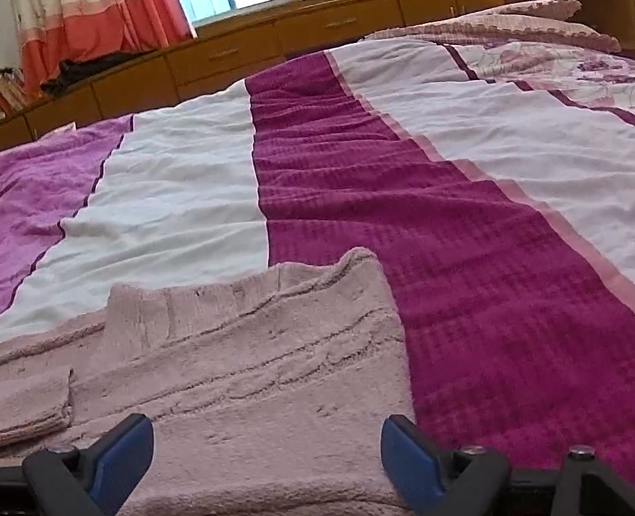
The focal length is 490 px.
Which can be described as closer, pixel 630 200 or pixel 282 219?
pixel 630 200

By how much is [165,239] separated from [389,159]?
0.240 meters

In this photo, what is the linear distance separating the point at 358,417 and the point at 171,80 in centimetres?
231.9

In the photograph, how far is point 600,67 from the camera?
721 mm

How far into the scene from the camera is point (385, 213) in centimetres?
36.7

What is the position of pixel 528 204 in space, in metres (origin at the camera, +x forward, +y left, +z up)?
(0.315, -0.144, 0.038)

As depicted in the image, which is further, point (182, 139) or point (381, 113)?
point (182, 139)

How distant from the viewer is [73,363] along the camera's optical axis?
0.296 metres

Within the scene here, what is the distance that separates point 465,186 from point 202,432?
0.892 ft

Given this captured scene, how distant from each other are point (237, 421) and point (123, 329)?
0.472ft

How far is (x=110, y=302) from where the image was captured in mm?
332

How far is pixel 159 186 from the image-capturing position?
2.196ft

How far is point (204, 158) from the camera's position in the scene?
0.703 m

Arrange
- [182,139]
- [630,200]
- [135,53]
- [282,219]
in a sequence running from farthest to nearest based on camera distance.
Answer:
[135,53], [182,139], [282,219], [630,200]

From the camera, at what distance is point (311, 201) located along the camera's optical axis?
41.9 centimetres

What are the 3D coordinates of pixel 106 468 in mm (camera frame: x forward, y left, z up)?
(93, 45, -45)

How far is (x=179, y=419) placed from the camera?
209 millimetres

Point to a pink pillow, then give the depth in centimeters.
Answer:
(518, 20), 92.5 centimeters
